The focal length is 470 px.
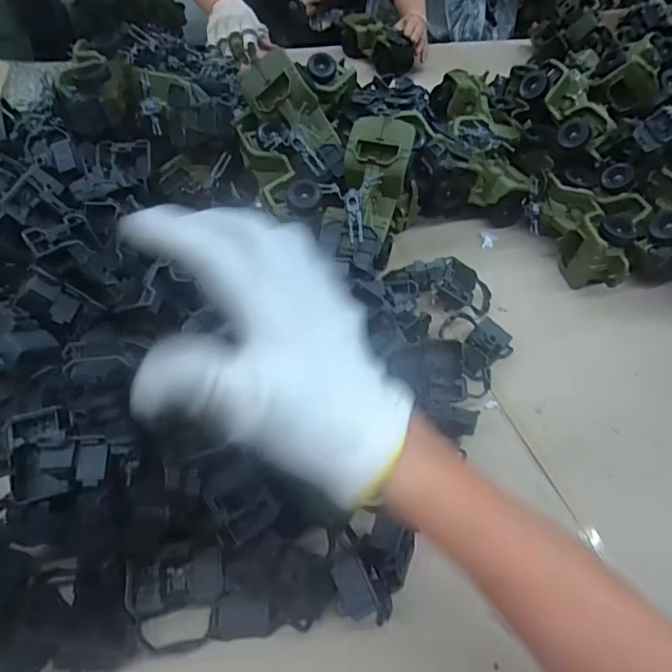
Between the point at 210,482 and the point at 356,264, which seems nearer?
the point at 210,482

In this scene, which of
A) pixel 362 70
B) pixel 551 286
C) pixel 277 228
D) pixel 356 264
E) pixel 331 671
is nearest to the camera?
pixel 277 228

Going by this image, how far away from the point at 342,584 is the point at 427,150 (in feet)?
1.712

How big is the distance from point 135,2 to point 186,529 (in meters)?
2.294

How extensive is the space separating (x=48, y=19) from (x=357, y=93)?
6.274 ft

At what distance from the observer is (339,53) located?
1092mm

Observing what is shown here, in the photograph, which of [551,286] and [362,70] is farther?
[362,70]

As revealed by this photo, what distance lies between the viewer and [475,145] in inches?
25.18

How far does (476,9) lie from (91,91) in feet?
5.561

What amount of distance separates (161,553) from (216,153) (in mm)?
492

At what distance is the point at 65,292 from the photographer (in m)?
0.426

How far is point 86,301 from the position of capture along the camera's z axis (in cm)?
43.7

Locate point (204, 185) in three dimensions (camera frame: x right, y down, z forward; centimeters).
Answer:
(-17.4, -19.9, 62.4)

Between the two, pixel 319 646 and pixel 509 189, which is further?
pixel 509 189

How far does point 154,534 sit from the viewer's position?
33.5 centimetres

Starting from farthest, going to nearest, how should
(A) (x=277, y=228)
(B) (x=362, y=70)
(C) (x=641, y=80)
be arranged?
(B) (x=362, y=70), (C) (x=641, y=80), (A) (x=277, y=228)

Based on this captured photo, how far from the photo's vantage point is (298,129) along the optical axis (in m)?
0.598

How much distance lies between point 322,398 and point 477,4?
204.6cm

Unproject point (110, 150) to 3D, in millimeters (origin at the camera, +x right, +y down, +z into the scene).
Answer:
(-279, -230, 584)

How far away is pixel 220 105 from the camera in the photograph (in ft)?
1.919

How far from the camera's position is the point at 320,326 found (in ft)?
0.738

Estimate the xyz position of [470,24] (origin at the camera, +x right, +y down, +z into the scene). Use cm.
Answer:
(49.4, -114.9, 176.0)

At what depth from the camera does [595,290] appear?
0.628 meters
